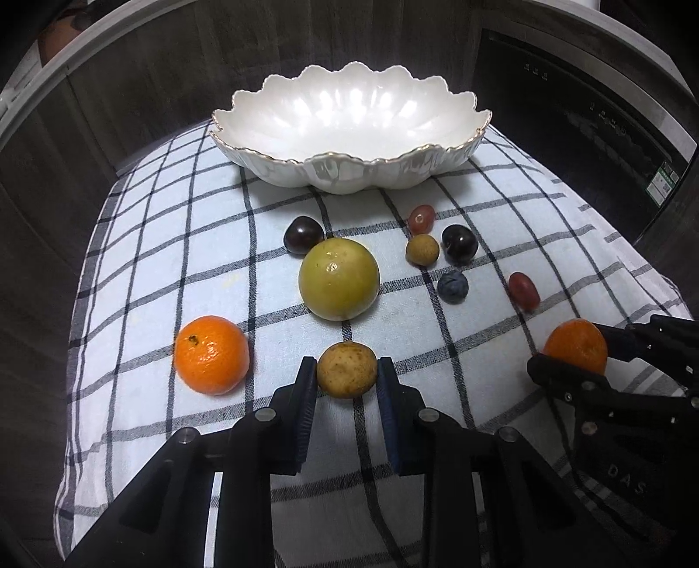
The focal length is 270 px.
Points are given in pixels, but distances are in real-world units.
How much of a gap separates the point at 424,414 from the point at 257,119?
0.34 m

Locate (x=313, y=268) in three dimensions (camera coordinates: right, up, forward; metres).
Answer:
(-0.018, 0.016, 0.142)

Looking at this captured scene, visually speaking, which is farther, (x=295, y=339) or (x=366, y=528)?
(x=295, y=339)

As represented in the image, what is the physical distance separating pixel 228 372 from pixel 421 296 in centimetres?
12.8

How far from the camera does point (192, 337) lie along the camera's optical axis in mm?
125

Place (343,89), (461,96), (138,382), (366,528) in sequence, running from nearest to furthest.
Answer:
(366,528) < (138,382) < (461,96) < (343,89)

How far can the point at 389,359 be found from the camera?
0.382ft

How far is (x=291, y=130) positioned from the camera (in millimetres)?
284

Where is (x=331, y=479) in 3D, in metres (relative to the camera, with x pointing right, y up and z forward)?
(-0.008, -0.098, 0.120)

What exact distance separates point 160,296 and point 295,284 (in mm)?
115

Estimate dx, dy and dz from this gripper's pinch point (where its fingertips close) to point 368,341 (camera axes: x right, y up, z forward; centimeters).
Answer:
(1.4, 0.9, 2.9)

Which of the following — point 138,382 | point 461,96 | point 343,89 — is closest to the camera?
point 138,382

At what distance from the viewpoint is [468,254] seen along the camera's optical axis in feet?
0.58

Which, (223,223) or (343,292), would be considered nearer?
(343,292)

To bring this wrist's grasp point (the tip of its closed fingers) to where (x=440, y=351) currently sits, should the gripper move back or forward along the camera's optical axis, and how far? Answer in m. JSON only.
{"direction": "forward", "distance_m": 0.024}

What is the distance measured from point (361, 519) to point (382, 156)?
30.1cm

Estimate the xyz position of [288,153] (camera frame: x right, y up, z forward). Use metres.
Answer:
(-0.063, 0.156, 0.257)

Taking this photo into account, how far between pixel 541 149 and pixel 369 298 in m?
0.65

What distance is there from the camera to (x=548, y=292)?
6.71 inches

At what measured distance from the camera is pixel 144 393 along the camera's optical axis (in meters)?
0.14

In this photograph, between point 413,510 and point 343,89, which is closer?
point 413,510

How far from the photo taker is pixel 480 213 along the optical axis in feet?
0.70

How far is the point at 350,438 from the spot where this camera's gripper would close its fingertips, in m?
0.04

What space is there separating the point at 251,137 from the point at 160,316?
0.21 metres

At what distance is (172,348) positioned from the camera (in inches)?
6.22

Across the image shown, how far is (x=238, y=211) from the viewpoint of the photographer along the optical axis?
220 mm

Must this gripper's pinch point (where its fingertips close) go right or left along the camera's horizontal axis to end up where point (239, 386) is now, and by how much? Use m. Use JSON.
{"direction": "left", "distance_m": 0.064}
